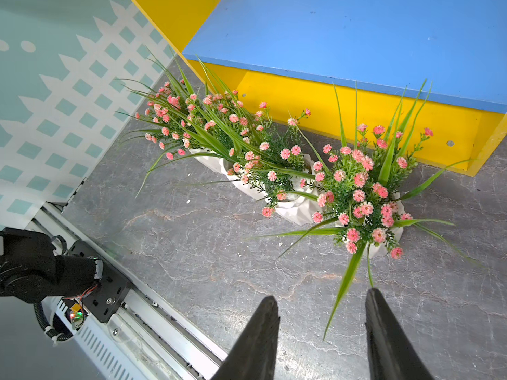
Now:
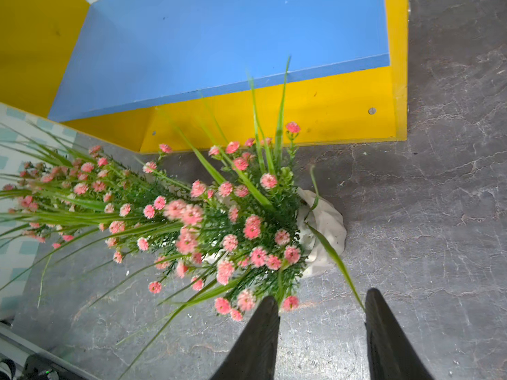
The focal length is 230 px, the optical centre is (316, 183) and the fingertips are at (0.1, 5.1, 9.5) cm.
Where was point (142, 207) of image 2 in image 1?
[277, 148]
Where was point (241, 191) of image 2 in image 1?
[366, 164]
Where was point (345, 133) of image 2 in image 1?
[420, 153]
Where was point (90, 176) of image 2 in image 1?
[232, 111]
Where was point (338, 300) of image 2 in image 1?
[380, 284]
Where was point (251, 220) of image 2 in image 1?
[378, 186]
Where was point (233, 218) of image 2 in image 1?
[358, 181]
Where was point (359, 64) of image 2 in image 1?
[479, 104]
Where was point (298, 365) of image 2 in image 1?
[331, 324]
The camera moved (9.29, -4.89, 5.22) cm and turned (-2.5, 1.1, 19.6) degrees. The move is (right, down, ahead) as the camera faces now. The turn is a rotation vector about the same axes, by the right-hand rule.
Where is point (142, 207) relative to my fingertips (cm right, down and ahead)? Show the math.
Match in image 1: (277, 148)
Lens distortion: small
Corrected for the turn = (277, 148) rotated by (2.5, -1.1, -19.6) degrees = (261, 154)
Parallax in x = 261 - 142 = 119 px
Pixels from centre = 261 - 316 = -55 px
Depth = (focal length * move right - pixels from centre * move ahead) / parallax = (230 * 9.29 - (-55) * 5.22) / 119 = (2136.7 - (-287.1)) / 119 = 2423.8 / 119 = 20.4 cm
Right of the camera = (x - centre x) * depth / focal length = (142 - 316) * 20.4 / 230 = -15.4 cm
Down from the camera = (y - centre y) * depth / focal length = (207 - 183) * 20.4 / 230 = 2.1 cm
Offset = (right, down, depth) - fingertips = (-15.4, 2.1, 20.4) - (0.1, 5.1, 9.5) = (-15.5, -3.0, 10.9) cm
Between the fingers? no
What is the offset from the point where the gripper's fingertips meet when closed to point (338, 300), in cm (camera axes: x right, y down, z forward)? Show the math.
Match in image 1: (380, 284)
Lens distortion: small
Corrected for the turn = (380, 284) rotated by (2.5, -1.1, -19.6) degrees = (402, 246)
Parallax in x = 402 - 338 = 64 px
Pixels from centre = 402 - 316 = 86 px
Depth = (focal length * move right - pixels from centre * move ahead) / parallax = (230 * 9.29 - 86 * 5.22) / 64 = (2136.7 - 448.92) / 64 = 1687.78 / 64 = 26.4 cm
Right of the camera ~ 2.5 cm
Down from the camera ~ 12.6 cm
Offset = (right, down, depth) - fingertips = (2.5, 12.6, 26.4) - (0.1, 5.1, 9.5) = (2.4, 7.5, 16.9) cm
Between the fingers? no
